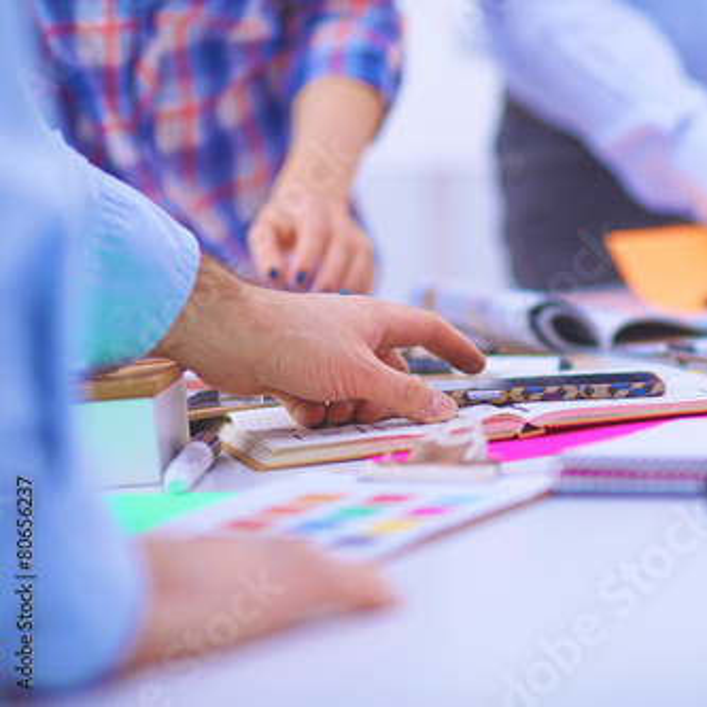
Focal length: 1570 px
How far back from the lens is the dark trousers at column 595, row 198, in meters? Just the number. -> 1.615
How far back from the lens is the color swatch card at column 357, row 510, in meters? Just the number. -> 0.658
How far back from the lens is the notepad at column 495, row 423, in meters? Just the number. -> 0.792
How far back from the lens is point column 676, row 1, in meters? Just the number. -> 1.540
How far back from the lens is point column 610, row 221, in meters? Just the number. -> 1.631
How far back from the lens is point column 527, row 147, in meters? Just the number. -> 1.627
